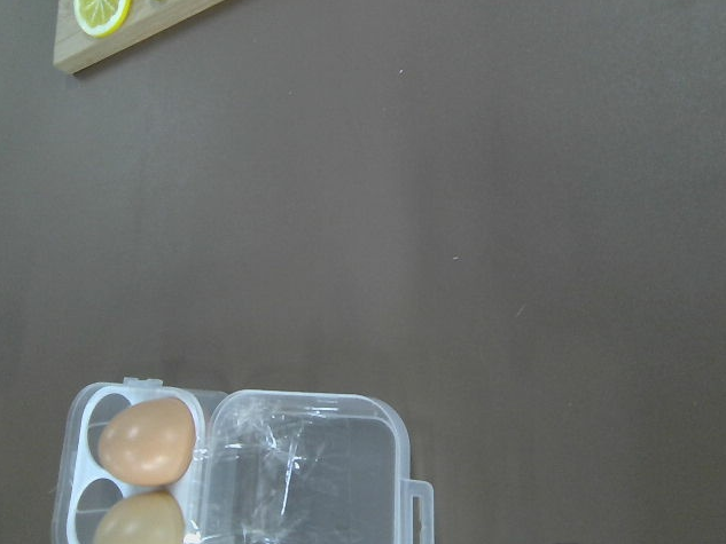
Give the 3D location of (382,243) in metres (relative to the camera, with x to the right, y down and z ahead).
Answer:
(0.010, -0.015, 0.279)

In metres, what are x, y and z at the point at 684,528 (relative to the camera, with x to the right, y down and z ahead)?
(0.119, 0.096, 0.196)

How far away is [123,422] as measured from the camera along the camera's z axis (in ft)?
0.85

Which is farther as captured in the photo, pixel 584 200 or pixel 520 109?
pixel 520 109

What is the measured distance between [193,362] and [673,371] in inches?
9.95

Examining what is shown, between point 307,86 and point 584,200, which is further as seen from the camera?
point 307,86

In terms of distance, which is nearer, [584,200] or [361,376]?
[584,200]

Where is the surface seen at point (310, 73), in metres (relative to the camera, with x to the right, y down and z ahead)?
(-0.032, -0.122, 0.324)

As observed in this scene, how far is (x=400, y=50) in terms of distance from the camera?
0.30 m

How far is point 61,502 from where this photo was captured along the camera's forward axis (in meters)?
0.31

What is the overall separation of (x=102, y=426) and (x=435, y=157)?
0.809 feet

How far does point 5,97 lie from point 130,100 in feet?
0.60

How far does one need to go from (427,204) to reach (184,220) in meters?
0.17

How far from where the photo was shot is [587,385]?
0.22m

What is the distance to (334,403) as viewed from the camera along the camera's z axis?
0.25 metres

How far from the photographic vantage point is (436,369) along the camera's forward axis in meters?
0.25

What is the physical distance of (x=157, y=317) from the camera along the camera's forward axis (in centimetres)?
34.4

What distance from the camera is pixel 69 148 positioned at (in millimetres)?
427

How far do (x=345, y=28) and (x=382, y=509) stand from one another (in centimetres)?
26.8

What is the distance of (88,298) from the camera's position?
379 mm

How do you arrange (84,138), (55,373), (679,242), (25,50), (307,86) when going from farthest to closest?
(25,50), (84,138), (55,373), (307,86), (679,242)

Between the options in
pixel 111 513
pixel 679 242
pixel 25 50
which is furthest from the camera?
pixel 25 50
